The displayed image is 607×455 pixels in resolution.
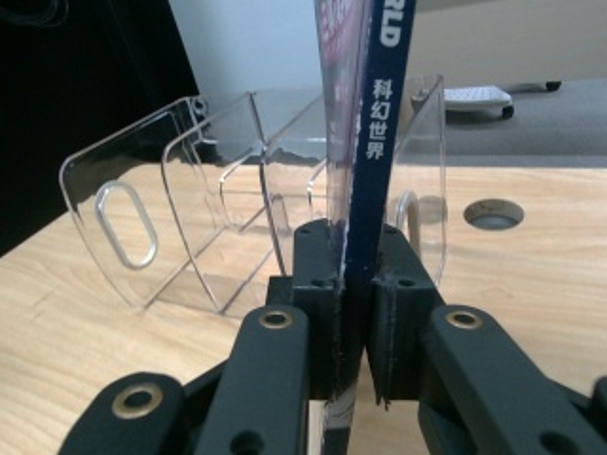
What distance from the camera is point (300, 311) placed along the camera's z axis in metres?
0.075

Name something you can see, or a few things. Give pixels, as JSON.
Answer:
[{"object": "clear rack", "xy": [192, 209]}]

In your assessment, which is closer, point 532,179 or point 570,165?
point 532,179

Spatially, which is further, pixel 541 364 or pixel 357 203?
pixel 541 364

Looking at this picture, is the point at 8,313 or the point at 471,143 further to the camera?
the point at 471,143

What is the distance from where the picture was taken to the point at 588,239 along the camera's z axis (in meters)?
0.310

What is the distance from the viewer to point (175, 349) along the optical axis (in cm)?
31.9

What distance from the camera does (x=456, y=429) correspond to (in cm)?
6.6

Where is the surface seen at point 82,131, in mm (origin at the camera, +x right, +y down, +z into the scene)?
(-804, -349, 1499)

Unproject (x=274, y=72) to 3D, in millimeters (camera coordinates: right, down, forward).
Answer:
(-118, -626, 1666)

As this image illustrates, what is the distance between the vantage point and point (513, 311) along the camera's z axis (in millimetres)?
274

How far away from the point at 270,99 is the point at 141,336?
0.224 metres

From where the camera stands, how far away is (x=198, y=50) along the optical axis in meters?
1.736

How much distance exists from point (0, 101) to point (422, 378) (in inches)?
62.94

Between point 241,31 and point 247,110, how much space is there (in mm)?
1431

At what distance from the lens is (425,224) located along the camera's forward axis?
10.60 inches

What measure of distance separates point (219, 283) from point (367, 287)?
0.304 meters

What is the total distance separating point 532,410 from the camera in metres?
0.051
